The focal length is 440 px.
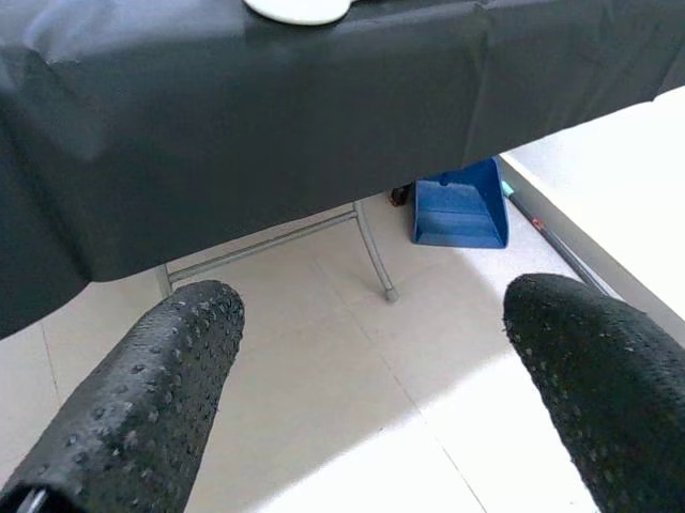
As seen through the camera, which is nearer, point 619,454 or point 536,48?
point 619,454

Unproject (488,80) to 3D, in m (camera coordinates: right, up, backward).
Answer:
(0.119, 0.141, -0.355)

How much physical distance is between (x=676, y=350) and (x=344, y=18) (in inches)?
10.35

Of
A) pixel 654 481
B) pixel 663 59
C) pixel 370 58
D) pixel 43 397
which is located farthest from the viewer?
pixel 43 397

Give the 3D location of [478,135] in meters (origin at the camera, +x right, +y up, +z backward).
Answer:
(0.126, 0.110, -0.405)

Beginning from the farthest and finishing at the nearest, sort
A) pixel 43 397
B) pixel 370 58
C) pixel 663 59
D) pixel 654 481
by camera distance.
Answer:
pixel 43 397
pixel 663 59
pixel 370 58
pixel 654 481

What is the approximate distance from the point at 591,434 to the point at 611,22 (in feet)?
1.46

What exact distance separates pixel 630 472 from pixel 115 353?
0.08 meters

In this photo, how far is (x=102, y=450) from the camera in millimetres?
55

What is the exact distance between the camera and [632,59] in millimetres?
444

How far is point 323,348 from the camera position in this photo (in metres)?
0.87

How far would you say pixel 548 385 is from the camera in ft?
0.27

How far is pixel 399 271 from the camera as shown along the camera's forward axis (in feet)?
3.33

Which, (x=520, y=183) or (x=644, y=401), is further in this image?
(x=520, y=183)

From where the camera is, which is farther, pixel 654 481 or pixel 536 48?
pixel 536 48

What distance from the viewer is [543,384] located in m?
0.09

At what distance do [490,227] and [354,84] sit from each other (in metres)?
0.91

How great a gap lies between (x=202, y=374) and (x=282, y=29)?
0.24 metres

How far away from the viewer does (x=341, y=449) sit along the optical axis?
2.523ft

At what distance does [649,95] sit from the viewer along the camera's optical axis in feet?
1.71

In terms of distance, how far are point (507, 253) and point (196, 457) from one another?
1130 millimetres

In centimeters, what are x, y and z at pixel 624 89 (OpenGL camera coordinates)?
(31.2, 18.1, -47.8)

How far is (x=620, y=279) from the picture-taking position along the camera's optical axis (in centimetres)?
100.6
